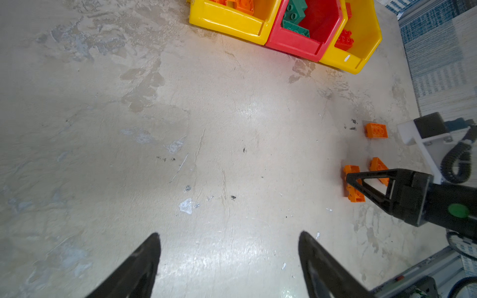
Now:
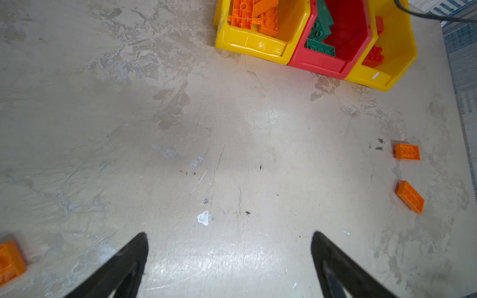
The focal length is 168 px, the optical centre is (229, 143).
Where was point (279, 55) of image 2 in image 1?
[256, 34]
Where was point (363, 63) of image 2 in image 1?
[335, 45]
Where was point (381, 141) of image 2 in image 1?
[354, 121]
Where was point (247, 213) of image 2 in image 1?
[233, 197]
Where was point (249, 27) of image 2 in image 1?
[224, 4]
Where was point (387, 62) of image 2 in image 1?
[356, 45]
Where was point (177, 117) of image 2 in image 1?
[150, 99]
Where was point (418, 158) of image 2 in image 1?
[386, 136]
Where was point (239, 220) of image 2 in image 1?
[225, 205]
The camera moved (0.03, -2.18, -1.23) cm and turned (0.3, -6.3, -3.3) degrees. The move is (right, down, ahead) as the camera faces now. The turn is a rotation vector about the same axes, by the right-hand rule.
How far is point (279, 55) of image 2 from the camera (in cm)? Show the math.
Match in image 1: (256, 34)
Lens distortion: small, but non-square pixels can throw off triangulation
Estimated depth ≈ 25.7 cm
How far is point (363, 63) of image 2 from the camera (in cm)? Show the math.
Match in image 1: (335, 45)
Lens distortion: small, but non-square pixels can throw off triangulation
Estimated depth ≈ 30.8 cm
